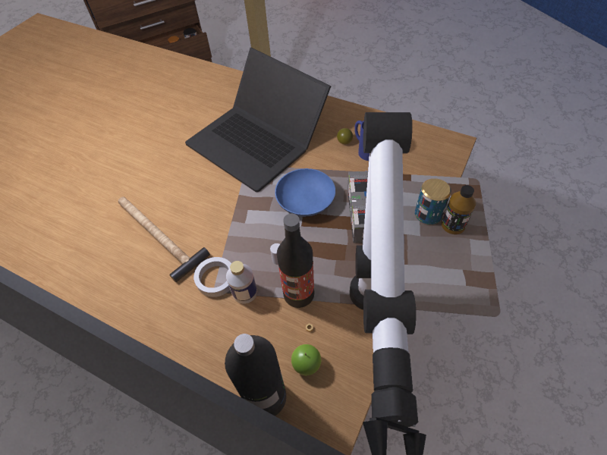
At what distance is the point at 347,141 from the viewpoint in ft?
4.338

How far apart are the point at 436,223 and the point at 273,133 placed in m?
0.583

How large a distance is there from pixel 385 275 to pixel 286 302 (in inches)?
15.79

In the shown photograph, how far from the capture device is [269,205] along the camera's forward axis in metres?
1.216

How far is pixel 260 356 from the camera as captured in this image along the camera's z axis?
0.688m

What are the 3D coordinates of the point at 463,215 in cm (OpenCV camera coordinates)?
(39.9, -2.9, 106.7)

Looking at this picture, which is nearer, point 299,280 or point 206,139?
point 299,280

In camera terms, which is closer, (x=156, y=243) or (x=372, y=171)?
(x=372, y=171)

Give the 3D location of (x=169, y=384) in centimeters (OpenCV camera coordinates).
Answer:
(-19.1, 22.4, 61.2)

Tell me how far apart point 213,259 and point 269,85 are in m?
0.608

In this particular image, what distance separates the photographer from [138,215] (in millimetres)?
1183

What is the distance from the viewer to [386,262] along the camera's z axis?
0.693 m

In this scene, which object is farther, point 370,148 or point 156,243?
point 156,243

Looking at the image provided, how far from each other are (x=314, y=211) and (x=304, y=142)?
0.262 m

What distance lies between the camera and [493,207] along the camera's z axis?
218.1 cm

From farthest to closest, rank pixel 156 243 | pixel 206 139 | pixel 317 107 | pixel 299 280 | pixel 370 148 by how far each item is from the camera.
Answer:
pixel 206 139 → pixel 317 107 → pixel 156 243 → pixel 299 280 → pixel 370 148

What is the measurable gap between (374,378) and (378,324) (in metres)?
0.080

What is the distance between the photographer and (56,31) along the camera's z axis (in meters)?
1.820

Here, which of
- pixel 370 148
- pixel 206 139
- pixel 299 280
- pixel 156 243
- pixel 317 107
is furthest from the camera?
pixel 206 139

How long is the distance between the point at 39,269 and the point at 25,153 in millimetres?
482

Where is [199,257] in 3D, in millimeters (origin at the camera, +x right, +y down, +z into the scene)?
(-267, 77, 1097)

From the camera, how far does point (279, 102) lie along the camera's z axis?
1349 millimetres

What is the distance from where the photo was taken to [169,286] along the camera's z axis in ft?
3.540
